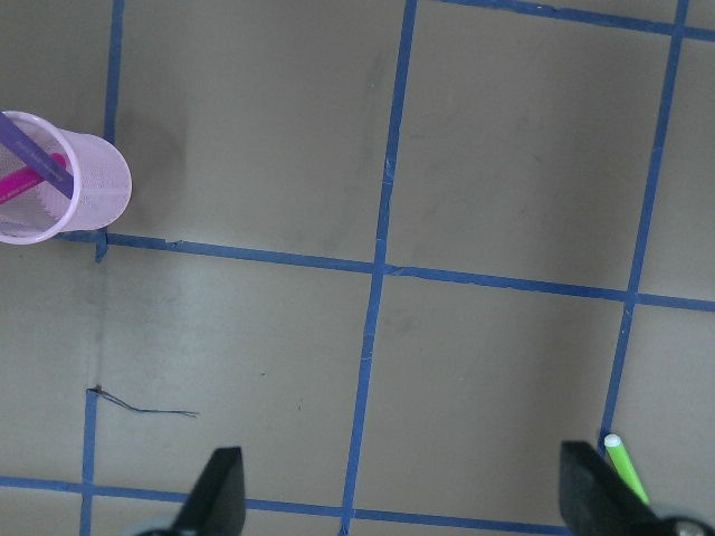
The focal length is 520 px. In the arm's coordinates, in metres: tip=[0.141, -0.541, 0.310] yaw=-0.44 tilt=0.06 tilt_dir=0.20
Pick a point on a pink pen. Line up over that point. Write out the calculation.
Pink pen: at (26, 178)
Where the gripper would land: (359, 309)
Error right in the picture ≈ -0.245 m
Error up in the picture ≈ 0.116 m
Picture right, in the arm's axes = (cos(yaw), sin(yaw)) = (cos(-0.44), sin(-0.44)) = (0.905, -0.426)
Picture up, in the arm's axes = (-sin(yaw), cos(yaw)) = (0.426, 0.905)
Move = error right * picture right + error up * picture up = -0.245 * (0.905, -0.426) + 0.116 * (0.426, 0.905) = (-0.172, 0.209) m
Target = tip + move = (0.141, -0.541) + (-0.172, 0.209) = (-0.031, -0.332) m
Distance to move = sqrt((-0.172)^2 + 0.209^2) = 0.271 m
Lined up before moving (within 0.02 m)? 0.271 >= 0.02, so no
